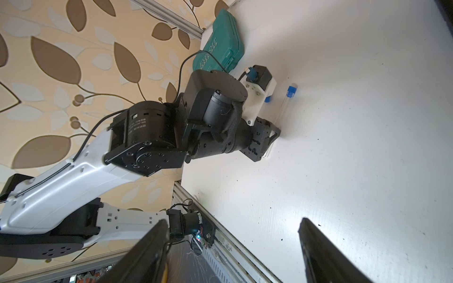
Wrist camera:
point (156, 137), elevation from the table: 25.3 cm
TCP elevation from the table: 23.6 cm
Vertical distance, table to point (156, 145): 25.1 cm
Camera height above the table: 30.1 cm
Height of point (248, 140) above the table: 9.3 cm
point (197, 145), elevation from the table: 19.3 cm
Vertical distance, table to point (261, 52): 0.0 cm
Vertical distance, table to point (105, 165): 30.0 cm
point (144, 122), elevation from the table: 26.7 cm
